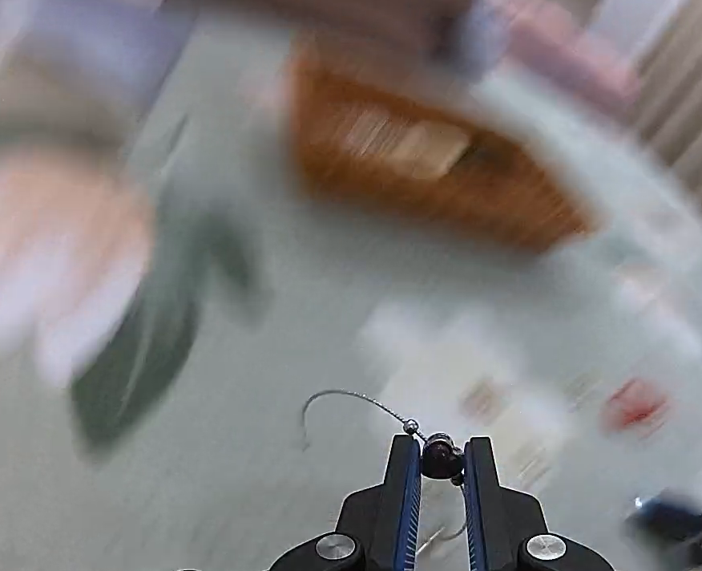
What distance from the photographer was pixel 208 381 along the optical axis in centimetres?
21.3

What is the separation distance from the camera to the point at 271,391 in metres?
0.22

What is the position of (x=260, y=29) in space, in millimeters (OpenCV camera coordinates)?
(-136, -343, 600)

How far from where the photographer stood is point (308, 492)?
0.19 m

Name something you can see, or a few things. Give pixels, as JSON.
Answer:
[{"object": "beaded wire bracelet", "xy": [437, 459]}]

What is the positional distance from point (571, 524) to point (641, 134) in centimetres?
231.6

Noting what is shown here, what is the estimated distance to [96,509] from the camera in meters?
0.15

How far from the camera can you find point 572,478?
0.25 metres

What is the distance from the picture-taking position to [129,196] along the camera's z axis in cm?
27.3

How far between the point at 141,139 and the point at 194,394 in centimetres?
20.2

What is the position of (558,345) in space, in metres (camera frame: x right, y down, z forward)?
(0.153, 0.044, 0.343)

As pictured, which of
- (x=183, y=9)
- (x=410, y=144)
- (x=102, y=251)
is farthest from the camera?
(x=183, y=9)

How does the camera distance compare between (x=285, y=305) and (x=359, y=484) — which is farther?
(x=285, y=305)

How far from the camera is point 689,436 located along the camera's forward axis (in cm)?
33.1

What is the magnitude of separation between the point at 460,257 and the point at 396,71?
44.8 cm

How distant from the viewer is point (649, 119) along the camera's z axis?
1942 millimetres

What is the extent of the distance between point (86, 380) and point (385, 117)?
1.185ft

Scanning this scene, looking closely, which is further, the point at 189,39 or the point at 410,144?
the point at 189,39
